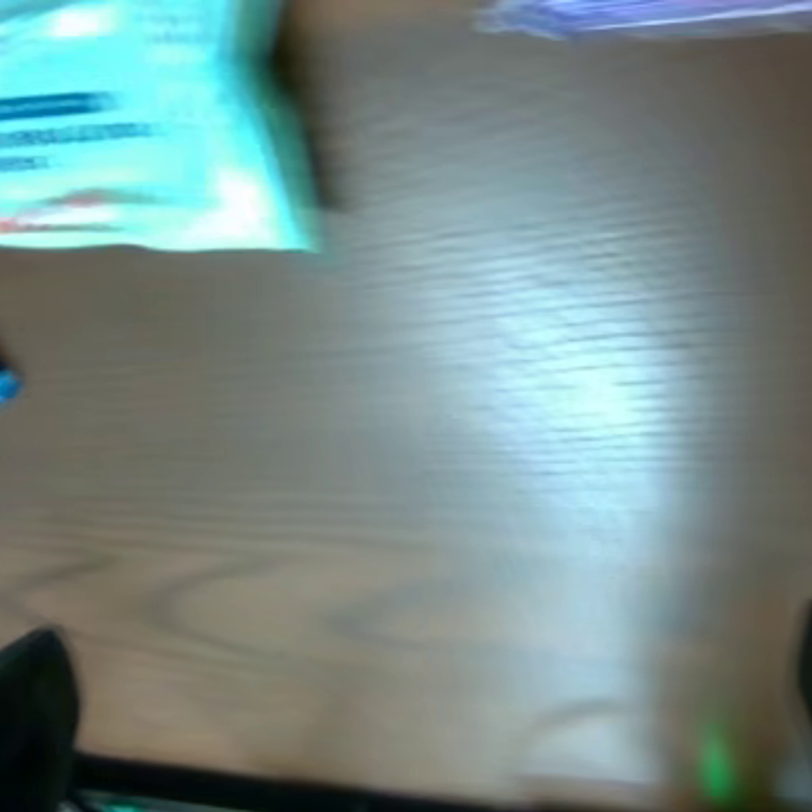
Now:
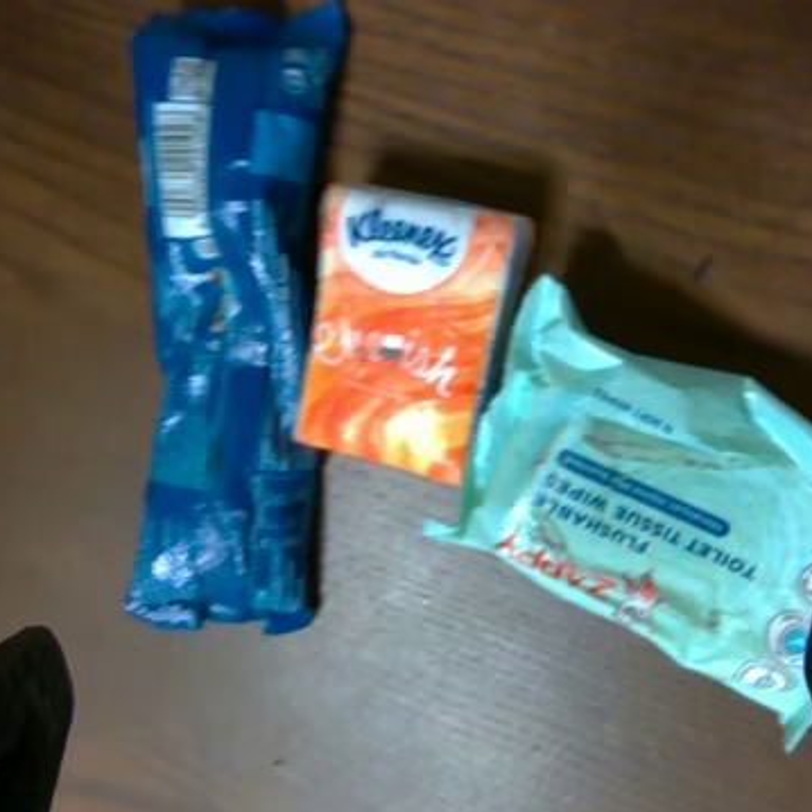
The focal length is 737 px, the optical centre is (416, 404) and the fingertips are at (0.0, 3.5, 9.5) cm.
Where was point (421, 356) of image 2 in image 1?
out of view
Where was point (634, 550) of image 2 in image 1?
[39, 168]
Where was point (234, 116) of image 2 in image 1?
out of view
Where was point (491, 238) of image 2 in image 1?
out of view
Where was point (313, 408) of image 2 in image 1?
out of view
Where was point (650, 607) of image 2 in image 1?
[104, 214]
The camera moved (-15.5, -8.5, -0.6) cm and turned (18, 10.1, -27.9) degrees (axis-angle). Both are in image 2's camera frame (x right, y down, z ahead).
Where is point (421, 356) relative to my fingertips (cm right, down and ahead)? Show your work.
Same point in image 1: out of view, so can't triangulate
Depth: about 19.0 cm
Right of the camera = (x - centre x) * depth / focal length = (421 - 416) * 19.0 / 737 = 0.1 cm
Down from the camera = (y - centre y) * depth / focal length = (356 - 404) * 19.0 / 737 = -1.2 cm
Offset = (right, down, depth) - fingertips = (0.1, -1.2, 19.0) - (0.0, 3.5, 9.5) = (0.1, -4.7, 9.5) cm
If I closed now, would that point be between the fingertips? no
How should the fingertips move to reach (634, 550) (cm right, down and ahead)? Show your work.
Same point in image 1: (39, 168)
Lens distortion: small
Without the rotation = (39, 168) rotated by (-18, -10.1, 27.9) degrees = (12, 210)
Shift in x = 12 - 634 = -622 px
Pixels from centre = 12 - 416 = -404 px
Depth = (focal length * move right - pixels from centre * move ahead) / shift = (737 * (-15.5) - (-404) * (-0.6)) / (-622) = (-11423.5 - 242.4) / (-622) = -11665.9 / (-622) = 18.8 cm
Right of the camera = (x - centre x) * depth / focal length = (634 - 416) * 18.8 / 737 = 5.6 cm
Down from the camera = (y - centre y) * depth / focal length = (550 - 404) * 18.8 / 737 = 3.7 cm
Offset = (right, down, depth) - fingertips = (5.6, 3.7, 18.8) - (0.0, 3.5, 9.5) = (5.6, 0.2, 9.3) cm
If I closed now, would that point be between the fingertips? no
